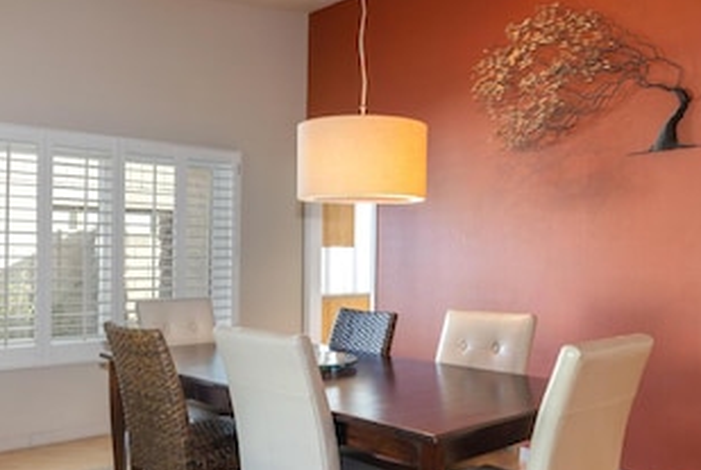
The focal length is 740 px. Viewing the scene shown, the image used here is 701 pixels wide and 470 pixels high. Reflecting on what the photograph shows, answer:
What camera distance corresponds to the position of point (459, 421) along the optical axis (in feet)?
6.59

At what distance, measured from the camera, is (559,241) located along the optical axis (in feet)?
13.4

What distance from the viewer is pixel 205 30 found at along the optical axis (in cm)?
542

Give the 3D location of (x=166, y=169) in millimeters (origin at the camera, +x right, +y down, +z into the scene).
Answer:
(-1246, -427, 5139)

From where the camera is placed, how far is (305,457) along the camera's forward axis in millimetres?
2104

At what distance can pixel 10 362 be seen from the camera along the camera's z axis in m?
4.42

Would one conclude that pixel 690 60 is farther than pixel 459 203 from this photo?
No

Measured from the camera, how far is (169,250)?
5103 mm

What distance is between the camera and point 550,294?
4.09m

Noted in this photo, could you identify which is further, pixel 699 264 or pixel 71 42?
pixel 71 42

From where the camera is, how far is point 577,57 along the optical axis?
402 cm

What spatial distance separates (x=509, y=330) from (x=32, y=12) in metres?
3.47

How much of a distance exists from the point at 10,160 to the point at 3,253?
55cm

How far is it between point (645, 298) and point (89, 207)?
11.0ft

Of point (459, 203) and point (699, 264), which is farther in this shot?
point (459, 203)

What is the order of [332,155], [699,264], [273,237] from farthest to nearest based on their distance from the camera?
[273,237] > [699,264] > [332,155]

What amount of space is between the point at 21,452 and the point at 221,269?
1.81 meters

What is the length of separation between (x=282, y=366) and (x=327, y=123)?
1.11 metres

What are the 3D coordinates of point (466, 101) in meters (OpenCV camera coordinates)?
(0.71, -0.80, 4.66)

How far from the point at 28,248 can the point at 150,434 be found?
2225 mm

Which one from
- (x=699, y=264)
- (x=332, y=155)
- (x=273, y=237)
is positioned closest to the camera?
(x=332, y=155)

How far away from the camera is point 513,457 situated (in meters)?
3.25

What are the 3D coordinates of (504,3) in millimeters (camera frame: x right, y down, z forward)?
(895, -1312, 4475)
